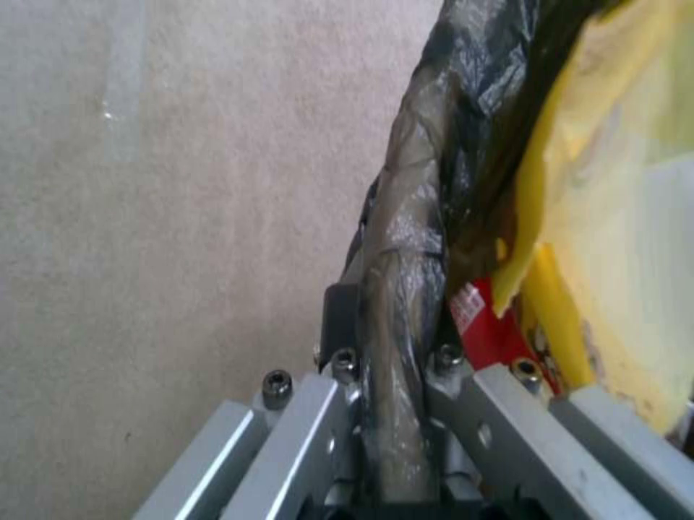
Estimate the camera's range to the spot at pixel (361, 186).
approximately 54.5 centimeters
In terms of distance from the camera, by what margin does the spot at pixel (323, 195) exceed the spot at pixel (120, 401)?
approximately 13.5 centimeters
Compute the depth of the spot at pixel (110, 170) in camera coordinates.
approximately 46.6 centimeters
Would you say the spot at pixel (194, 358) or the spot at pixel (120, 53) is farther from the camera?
the spot at pixel (120, 53)
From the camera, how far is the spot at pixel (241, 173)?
approximately 50.7 centimeters
